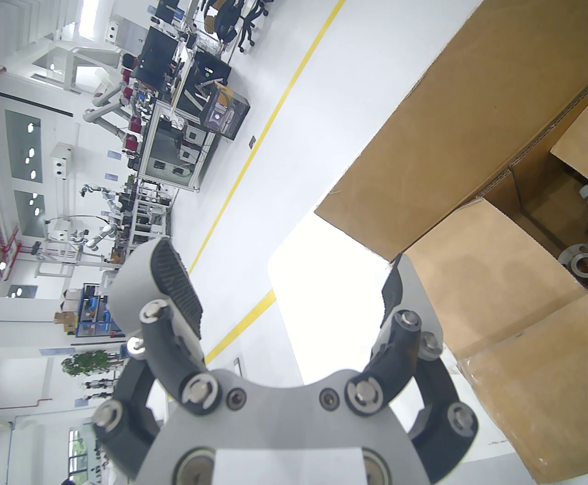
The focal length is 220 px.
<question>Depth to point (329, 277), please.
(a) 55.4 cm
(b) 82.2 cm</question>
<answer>a</answer>
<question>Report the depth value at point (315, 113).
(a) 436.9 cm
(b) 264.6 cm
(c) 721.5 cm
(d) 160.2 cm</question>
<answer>d</answer>
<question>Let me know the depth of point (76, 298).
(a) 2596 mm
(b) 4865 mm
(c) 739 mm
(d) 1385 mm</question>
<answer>b</answer>
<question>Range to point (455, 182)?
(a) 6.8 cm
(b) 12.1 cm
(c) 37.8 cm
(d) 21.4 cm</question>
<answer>d</answer>
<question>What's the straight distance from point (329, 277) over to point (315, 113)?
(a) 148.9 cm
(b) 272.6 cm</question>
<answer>a</answer>
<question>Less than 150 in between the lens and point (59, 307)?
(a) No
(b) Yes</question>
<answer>a</answer>
